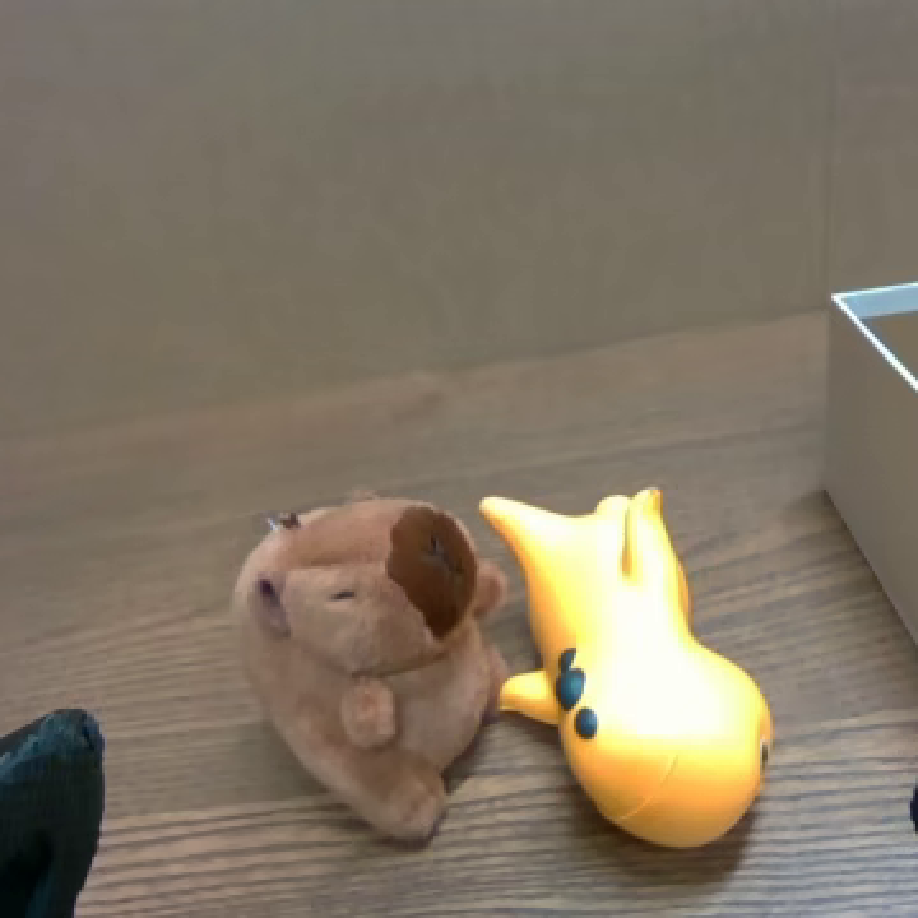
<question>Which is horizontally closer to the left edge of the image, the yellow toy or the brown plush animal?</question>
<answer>The brown plush animal</answer>
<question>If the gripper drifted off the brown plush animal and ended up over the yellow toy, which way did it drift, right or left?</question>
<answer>Right</answer>
